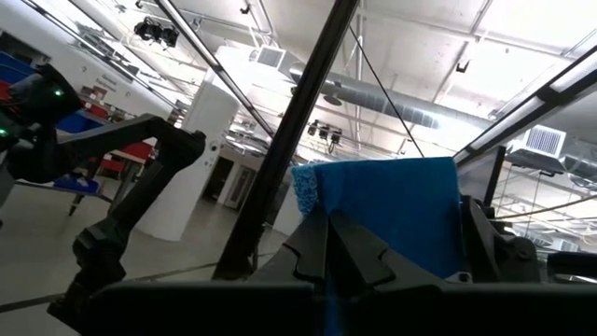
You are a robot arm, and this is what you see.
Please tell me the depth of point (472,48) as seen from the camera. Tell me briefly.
The distance between the lens and point (472,48) is 2.461 metres.
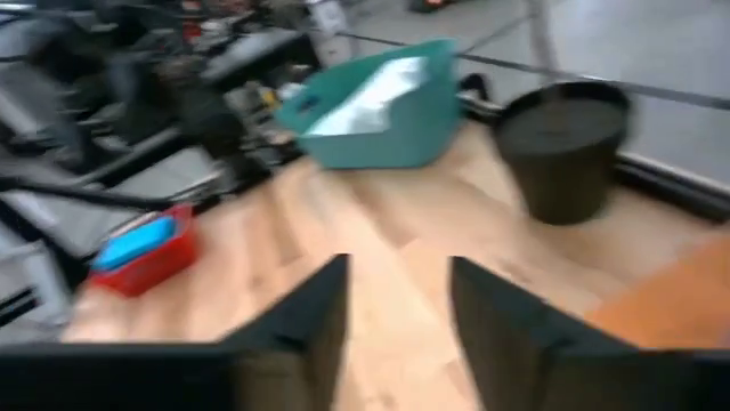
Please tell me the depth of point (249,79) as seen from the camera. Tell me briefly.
The distance between the lens and point (249,79) is 1.086 metres.
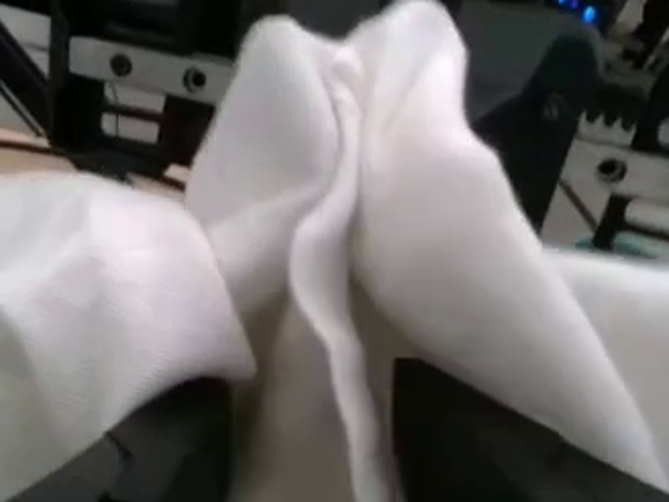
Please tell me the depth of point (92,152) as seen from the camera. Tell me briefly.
The distance between the lens and point (92,152) is 0.185 metres.
